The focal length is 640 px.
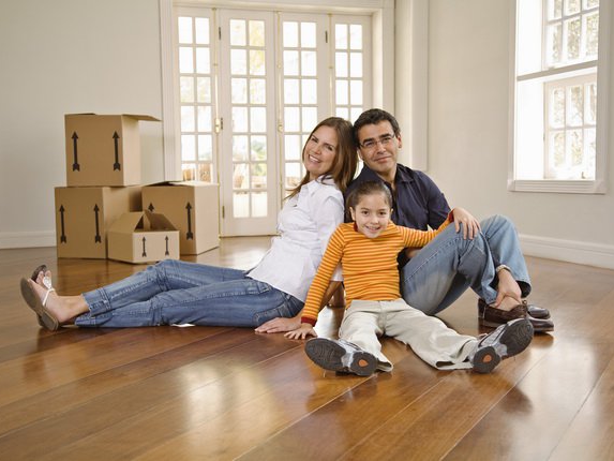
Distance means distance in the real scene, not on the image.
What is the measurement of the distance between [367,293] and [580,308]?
103 centimetres

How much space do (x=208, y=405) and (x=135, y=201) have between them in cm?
369

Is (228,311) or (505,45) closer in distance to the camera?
(228,311)

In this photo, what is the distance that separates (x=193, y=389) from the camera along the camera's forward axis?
160 cm

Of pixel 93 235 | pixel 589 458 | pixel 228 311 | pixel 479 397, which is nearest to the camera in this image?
pixel 589 458

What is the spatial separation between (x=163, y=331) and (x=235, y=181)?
152 inches

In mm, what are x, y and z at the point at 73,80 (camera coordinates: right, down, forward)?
(-1933, -1237, 5325)

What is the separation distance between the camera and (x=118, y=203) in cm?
470

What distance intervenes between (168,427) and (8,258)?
359 centimetres

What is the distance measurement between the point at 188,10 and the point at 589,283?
4226 millimetres

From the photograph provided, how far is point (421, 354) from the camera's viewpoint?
1822 millimetres

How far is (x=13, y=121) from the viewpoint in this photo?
522 cm

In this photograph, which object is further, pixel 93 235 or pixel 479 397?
pixel 93 235

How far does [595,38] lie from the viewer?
3930 millimetres

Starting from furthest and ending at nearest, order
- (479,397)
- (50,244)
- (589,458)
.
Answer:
(50,244) → (479,397) → (589,458)

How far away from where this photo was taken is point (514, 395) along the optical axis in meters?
1.53

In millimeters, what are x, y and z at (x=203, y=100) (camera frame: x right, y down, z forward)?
(-950, -1190, 5889)

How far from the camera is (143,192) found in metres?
4.79

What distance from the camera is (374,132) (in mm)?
2195

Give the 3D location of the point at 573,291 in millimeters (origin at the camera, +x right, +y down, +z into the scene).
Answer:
(1218, 276, 2953)

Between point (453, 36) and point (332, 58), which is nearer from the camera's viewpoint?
point (453, 36)

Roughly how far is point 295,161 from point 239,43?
120 centimetres

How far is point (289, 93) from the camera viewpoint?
6081 millimetres
